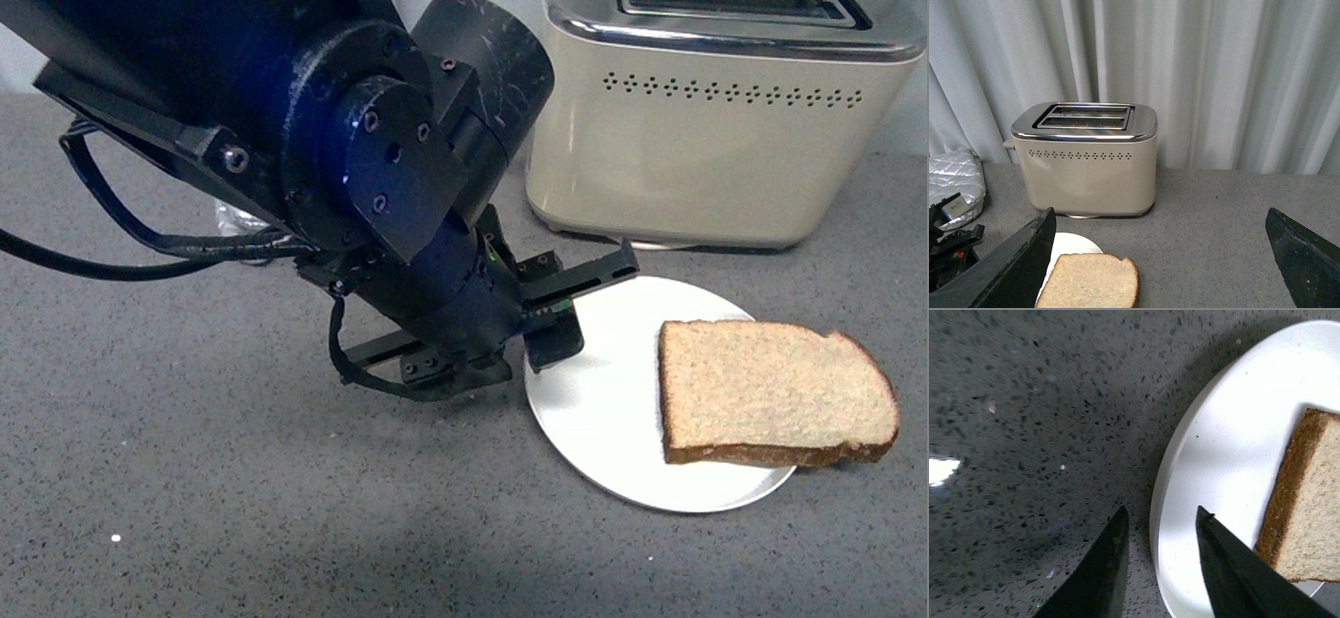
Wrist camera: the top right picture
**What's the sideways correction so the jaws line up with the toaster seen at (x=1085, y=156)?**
left by 8.7 cm

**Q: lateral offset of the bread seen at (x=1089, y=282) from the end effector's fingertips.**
left by 7.0 cm

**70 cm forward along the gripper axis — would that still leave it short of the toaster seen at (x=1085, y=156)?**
no

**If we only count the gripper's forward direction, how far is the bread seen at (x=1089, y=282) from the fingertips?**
14.1 cm

